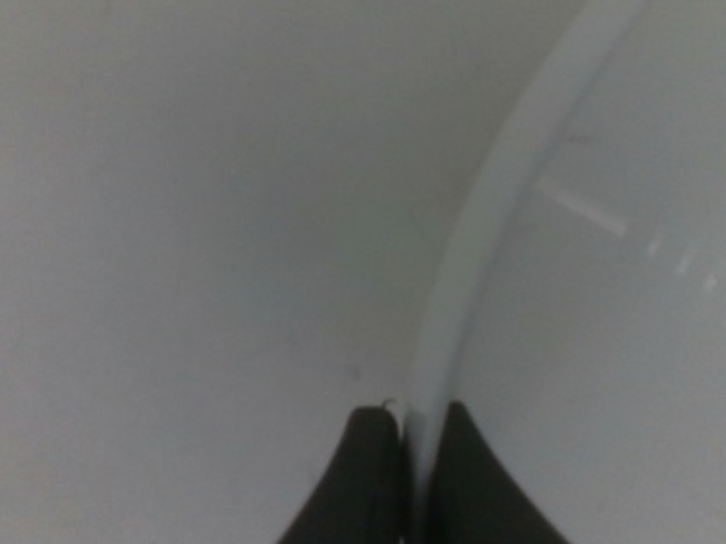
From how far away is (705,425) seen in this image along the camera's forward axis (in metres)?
0.14

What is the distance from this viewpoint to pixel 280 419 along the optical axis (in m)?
0.16

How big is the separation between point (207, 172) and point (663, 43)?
7.3 centimetres

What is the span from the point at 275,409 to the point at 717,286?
0.252ft

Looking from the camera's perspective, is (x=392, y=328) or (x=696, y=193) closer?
(x=696, y=193)

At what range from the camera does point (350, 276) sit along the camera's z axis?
0.16m

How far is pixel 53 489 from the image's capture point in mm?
148

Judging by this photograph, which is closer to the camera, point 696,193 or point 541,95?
point 696,193

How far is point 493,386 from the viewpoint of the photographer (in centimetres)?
13.2

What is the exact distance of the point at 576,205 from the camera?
124 millimetres

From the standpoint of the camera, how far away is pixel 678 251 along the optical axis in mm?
125

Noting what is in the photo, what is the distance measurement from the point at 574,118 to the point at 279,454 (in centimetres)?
7.8

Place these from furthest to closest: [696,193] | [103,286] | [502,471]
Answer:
[103,286]
[696,193]
[502,471]

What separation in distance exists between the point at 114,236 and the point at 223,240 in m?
0.02

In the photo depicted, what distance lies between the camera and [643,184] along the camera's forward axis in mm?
122

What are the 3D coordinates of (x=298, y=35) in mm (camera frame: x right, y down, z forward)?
(-11, -39, 145)

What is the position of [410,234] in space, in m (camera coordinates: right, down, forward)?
(0.009, -0.007, 0.157)

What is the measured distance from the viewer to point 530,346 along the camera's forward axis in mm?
130

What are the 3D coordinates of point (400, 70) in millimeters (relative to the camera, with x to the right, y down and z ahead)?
(7, -35, 151)

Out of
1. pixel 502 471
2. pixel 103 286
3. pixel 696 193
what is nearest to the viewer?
pixel 502 471

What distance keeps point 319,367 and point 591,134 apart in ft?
0.21

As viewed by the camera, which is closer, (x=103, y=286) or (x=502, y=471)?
(x=502, y=471)

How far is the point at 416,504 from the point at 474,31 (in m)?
0.09
